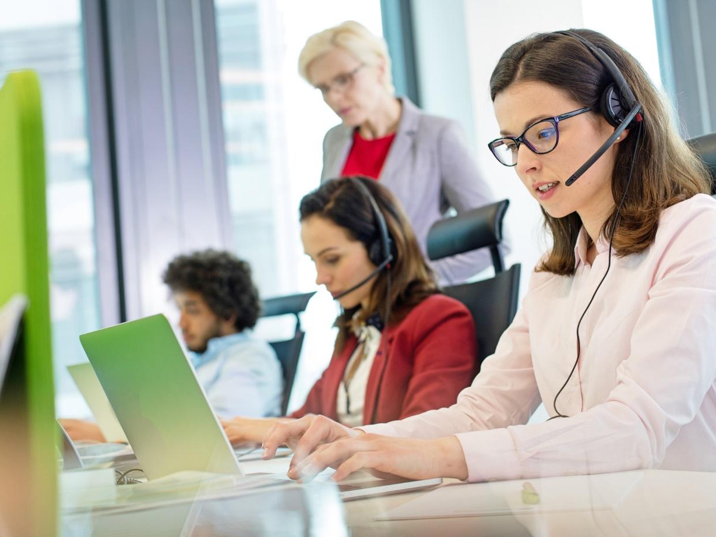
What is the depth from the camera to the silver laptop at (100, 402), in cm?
155.9
